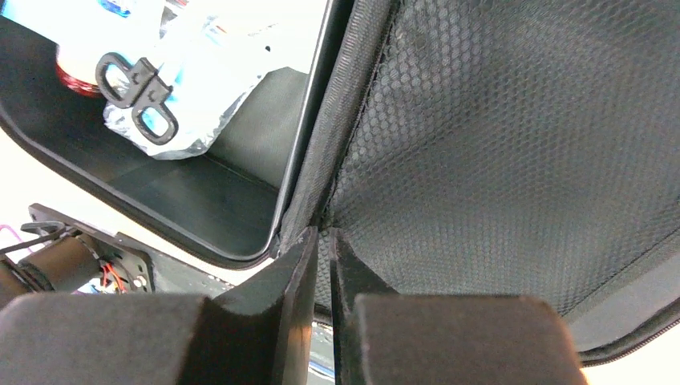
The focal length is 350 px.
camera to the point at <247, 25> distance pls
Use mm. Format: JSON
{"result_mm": 194}
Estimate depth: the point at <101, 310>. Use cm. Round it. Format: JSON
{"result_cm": 3}
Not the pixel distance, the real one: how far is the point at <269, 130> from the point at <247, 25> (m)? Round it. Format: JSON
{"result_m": 0.08}
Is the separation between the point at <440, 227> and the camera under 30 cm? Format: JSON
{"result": true}
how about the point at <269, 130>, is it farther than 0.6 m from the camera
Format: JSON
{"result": false}
